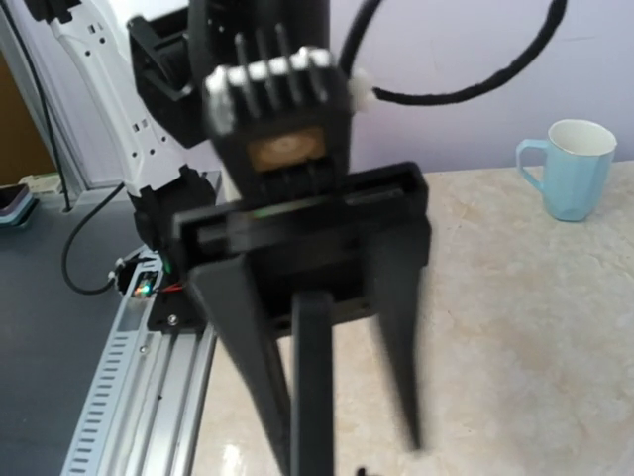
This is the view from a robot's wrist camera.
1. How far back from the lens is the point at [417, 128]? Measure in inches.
28.5 inches.
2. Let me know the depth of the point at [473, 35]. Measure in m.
0.624 metres.
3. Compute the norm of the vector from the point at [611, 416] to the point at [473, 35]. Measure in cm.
48.7 centimetres.
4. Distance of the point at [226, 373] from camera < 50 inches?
Yep.
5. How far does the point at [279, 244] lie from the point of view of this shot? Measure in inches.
6.9 inches.
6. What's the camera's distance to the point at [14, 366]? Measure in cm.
54.4 centimetres.
